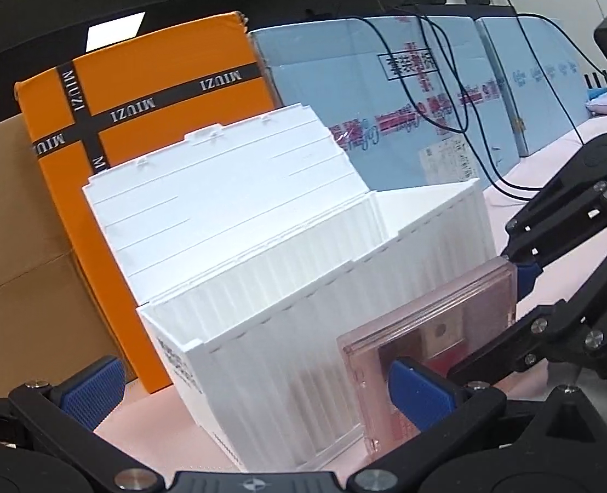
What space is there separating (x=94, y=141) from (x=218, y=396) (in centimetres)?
23.0

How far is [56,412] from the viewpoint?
74mm

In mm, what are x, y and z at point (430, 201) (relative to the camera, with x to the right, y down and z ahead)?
(95, -34, 292)

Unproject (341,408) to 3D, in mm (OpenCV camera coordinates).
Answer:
(21, 81, 196)

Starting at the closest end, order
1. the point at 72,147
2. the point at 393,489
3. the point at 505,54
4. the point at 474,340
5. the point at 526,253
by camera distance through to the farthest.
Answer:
the point at 393,489 < the point at 474,340 < the point at 526,253 < the point at 72,147 < the point at 505,54

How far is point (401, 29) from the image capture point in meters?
0.500

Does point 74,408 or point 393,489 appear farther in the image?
point 74,408

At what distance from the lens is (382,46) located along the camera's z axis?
0.476m

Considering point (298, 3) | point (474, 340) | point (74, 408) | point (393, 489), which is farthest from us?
point (298, 3)

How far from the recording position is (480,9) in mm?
646

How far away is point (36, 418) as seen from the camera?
69 mm

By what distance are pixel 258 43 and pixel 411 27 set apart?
0.263m

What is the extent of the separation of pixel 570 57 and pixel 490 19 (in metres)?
0.387

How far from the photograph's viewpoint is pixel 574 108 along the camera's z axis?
810 mm

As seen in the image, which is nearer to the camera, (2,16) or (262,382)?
(262,382)

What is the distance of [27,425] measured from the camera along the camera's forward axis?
0.070m

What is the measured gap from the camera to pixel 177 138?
312mm

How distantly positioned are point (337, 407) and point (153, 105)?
0.853 feet

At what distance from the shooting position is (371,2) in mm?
2780

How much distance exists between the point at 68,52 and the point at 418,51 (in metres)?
3.415

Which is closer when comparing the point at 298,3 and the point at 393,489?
the point at 393,489

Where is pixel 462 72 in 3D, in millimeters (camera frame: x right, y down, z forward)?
(256, -274, 574)

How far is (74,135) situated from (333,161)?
21.3cm
